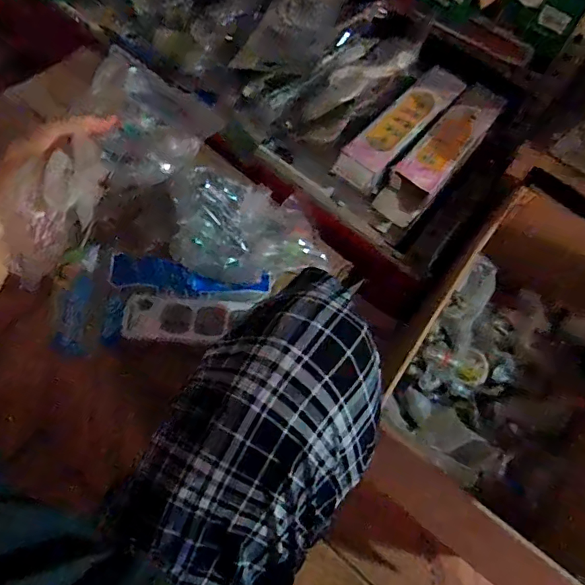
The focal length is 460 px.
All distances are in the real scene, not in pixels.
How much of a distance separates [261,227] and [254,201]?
35 millimetres

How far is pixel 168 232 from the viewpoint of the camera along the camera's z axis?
0.52 meters

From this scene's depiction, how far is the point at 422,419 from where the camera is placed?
68.4cm

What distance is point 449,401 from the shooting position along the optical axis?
2.362 ft

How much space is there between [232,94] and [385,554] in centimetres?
68.7

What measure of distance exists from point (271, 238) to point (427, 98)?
302mm

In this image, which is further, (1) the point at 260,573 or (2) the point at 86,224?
(2) the point at 86,224

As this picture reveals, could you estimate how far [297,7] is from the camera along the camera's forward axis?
0.60m

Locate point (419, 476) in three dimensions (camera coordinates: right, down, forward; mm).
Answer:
(189, 274, 685)

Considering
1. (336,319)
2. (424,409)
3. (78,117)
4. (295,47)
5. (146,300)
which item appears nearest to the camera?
(336,319)

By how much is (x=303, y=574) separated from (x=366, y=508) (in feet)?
0.44

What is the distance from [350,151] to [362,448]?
0.38 m

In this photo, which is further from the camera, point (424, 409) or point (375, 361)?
point (424, 409)

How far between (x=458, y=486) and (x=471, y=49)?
61.3 centimetres

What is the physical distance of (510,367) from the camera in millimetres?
710

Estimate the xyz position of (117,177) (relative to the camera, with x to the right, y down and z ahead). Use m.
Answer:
(-0.178, -0.117, 0.467)

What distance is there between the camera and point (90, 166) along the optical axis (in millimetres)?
413

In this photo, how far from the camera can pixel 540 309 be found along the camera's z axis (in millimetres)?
756

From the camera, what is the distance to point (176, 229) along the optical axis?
52.1cm

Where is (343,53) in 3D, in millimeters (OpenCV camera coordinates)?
(66, -313, 602)

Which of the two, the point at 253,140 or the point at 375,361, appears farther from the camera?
the point at 253,140

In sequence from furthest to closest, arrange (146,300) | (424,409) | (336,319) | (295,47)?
(424,409)
(295,47)
(146,300)
(336,319)

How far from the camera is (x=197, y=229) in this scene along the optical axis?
0.53m
